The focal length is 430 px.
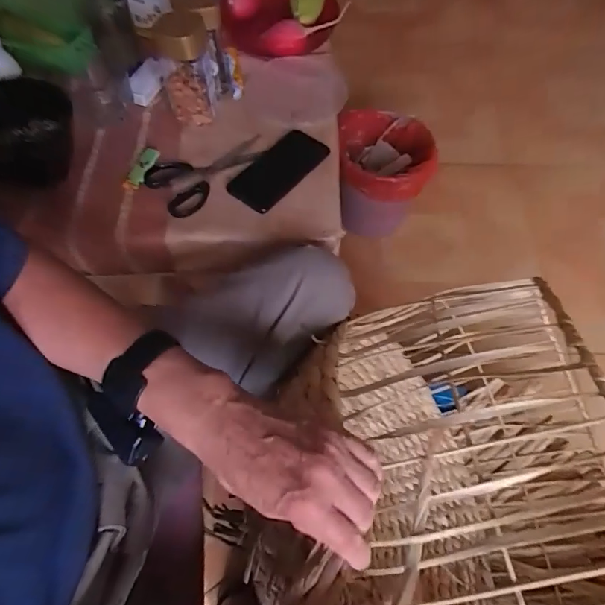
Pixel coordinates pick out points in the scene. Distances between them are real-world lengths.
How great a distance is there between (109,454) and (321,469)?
0.218 m

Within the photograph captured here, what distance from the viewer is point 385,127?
1034mm

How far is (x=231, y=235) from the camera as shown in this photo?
23.54 inches

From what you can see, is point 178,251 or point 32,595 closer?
point 32,595

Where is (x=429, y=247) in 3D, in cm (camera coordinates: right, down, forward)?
(34.0, -14.7, 116.0)

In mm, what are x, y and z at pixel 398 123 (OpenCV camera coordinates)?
(224, -419, 1015)

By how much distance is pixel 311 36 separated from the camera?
0.752 m

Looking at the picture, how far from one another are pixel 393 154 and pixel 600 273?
1.878 ft

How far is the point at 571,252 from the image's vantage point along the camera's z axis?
3.444 feet

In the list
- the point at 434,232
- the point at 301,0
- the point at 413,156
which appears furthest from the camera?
the point at 434,232

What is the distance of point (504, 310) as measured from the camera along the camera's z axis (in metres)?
0.679

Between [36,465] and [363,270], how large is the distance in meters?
0.986

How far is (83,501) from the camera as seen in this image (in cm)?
35.0

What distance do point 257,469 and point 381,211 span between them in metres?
0.846

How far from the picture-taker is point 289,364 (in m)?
0.507

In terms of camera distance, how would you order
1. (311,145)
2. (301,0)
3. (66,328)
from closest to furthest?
(66,328) < (311,145) < (301,0)

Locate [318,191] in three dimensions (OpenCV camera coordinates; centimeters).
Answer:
(2.3, -16.3, 63.6)

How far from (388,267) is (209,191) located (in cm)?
66.0

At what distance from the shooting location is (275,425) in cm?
32.7

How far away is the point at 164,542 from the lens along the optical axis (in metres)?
0.515

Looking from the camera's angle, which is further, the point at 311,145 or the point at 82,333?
the point at 311,145

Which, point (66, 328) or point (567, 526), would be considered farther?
point (567, 526)

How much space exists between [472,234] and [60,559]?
1094 millimetres
